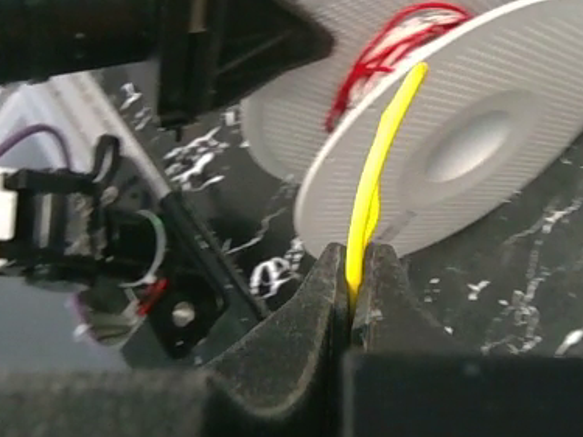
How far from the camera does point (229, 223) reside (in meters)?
0.571

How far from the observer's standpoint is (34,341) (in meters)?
0.691

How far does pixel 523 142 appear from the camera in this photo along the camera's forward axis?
1.216ft

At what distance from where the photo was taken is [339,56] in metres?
0.335

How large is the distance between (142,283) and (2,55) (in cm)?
39.1

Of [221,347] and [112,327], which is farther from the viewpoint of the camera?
[112,327]

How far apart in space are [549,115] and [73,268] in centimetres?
34.4

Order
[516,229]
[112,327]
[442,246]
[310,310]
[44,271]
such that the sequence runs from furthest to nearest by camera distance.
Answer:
[112,327]
[44,271]
[442,246]
[516,229]
[310,310]

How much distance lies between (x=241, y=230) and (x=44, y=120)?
31.3cm

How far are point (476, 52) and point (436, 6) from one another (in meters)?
0.070

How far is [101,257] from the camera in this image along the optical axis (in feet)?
1.746

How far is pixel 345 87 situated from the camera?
1.143ft

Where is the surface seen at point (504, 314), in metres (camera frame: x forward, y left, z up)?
(0.419, -0.136, -0.062)

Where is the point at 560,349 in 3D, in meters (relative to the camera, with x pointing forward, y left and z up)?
(0.395, -0.164, -0.080)

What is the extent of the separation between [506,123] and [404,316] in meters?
0.276

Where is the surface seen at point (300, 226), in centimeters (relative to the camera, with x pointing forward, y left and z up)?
(31.9, -0.5, -0.3)

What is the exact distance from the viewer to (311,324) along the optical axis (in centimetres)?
9.5

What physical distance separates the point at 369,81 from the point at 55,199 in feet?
0.875

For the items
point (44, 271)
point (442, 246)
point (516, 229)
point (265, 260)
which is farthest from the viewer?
point (265, 260)

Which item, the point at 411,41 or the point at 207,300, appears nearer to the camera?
the point at 411,41

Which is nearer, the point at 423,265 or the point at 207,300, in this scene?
the point at 423,265

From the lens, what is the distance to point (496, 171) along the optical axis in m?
0.385

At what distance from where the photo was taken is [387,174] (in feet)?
1.061
